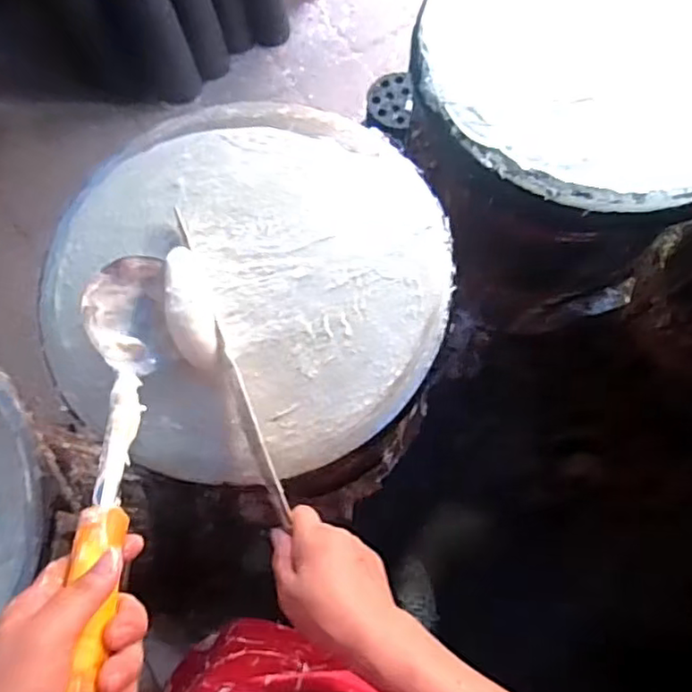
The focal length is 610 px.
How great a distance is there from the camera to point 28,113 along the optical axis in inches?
65.98

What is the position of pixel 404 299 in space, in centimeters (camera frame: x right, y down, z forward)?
(5.4, -4.1, 55.2)

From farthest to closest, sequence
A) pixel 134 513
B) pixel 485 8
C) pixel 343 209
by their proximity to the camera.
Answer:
pixel 134 513
pixel 485 8
pixel 343 209

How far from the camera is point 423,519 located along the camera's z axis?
1.267 metres

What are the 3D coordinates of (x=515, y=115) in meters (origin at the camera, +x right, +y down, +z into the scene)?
(0.166, -0.224, 0.601)

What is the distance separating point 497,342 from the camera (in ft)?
4.167

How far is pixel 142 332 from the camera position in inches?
21.51

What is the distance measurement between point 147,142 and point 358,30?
128.4cm

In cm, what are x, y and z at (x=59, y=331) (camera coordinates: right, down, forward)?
(-26.2, -1.3, 57.9)

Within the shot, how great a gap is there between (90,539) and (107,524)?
14 millimetres

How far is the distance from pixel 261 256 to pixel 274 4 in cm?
130.3

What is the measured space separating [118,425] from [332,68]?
57.95 inches

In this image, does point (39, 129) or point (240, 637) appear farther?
point (39, 129)

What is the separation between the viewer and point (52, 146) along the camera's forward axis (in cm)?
171.2

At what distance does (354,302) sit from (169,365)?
0.169 m

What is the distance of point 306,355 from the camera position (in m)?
0.537

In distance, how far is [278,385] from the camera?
53.1 cm

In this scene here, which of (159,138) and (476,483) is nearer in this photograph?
(159,138)

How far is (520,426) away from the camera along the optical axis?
1246mm

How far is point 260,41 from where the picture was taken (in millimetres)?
1689

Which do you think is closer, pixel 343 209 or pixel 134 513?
pixel 343 209

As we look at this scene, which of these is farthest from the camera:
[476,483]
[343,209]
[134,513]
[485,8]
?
[476,483]

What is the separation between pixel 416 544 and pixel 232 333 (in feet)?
2.847
